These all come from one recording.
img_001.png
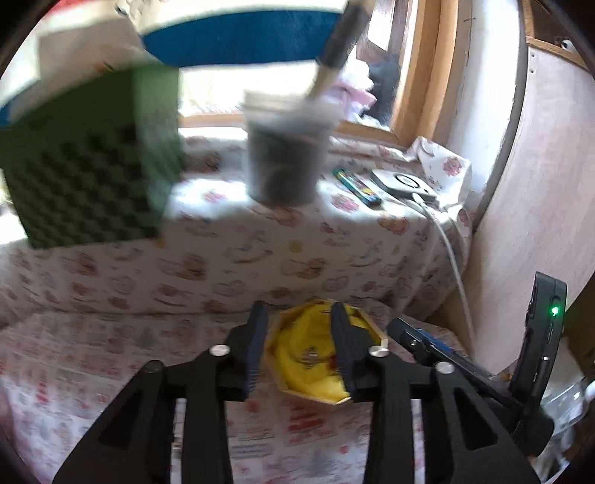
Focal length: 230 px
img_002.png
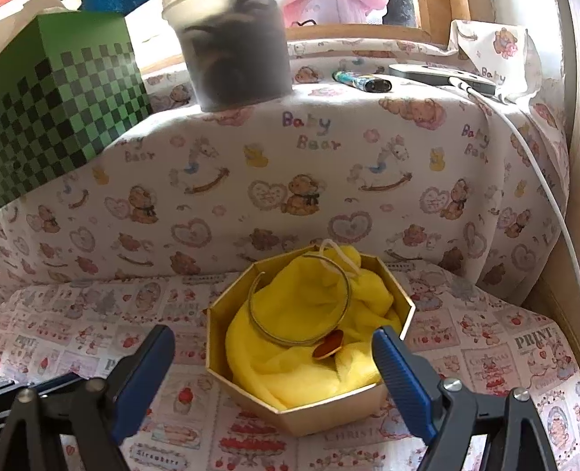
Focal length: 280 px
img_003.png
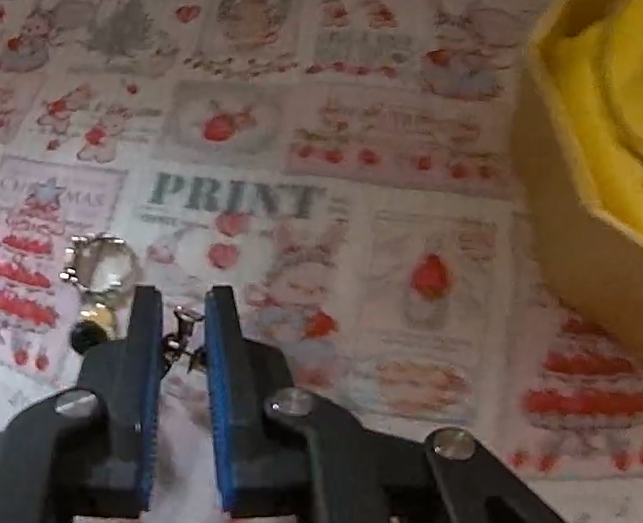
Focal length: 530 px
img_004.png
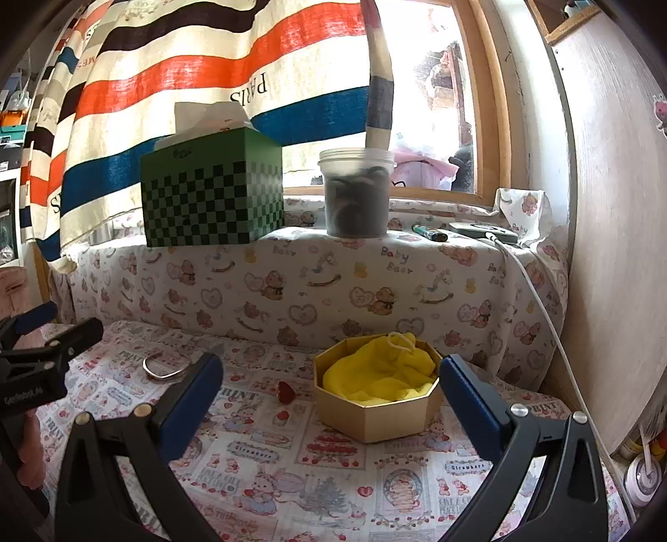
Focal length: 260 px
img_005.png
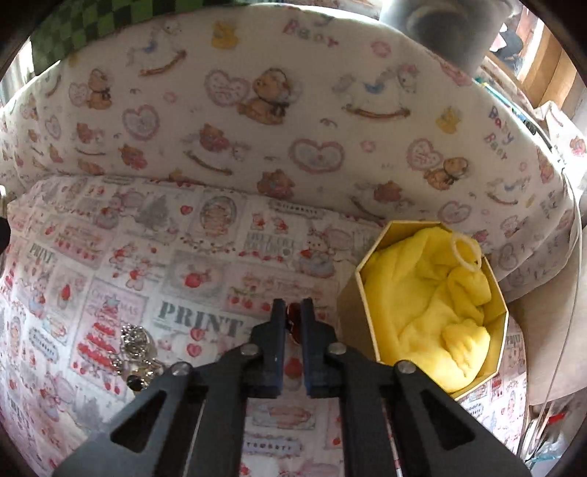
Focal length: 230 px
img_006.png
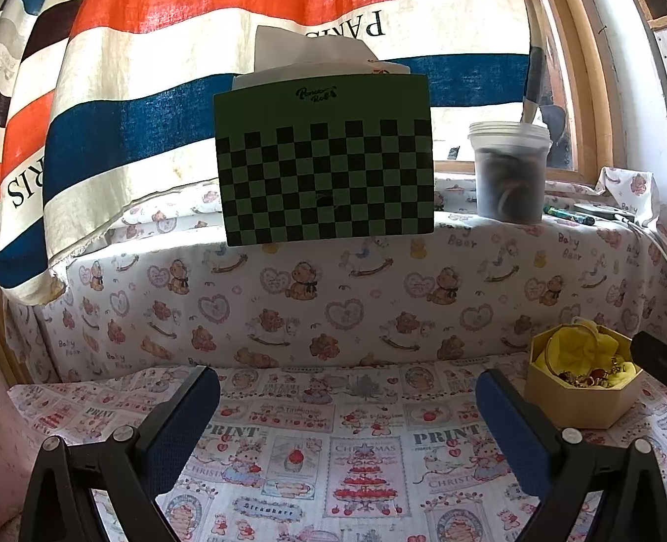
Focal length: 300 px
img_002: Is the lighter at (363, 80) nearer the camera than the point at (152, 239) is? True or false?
true
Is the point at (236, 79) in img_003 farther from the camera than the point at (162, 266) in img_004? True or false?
false
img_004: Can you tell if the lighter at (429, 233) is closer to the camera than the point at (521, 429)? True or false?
false
